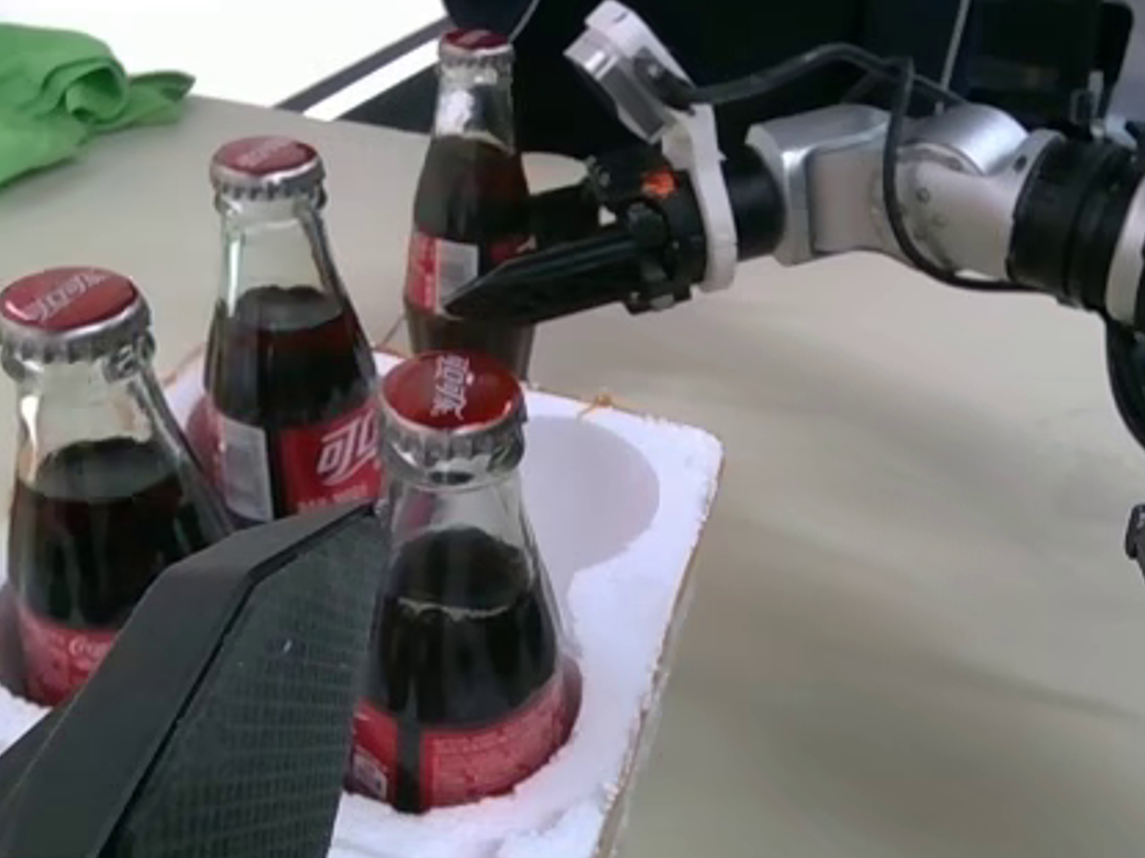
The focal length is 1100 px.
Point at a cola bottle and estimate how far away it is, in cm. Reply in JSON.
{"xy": [470, 219], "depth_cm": 40.9}
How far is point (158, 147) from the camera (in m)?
0.719
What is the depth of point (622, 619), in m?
0.282
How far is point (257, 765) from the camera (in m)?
0.072
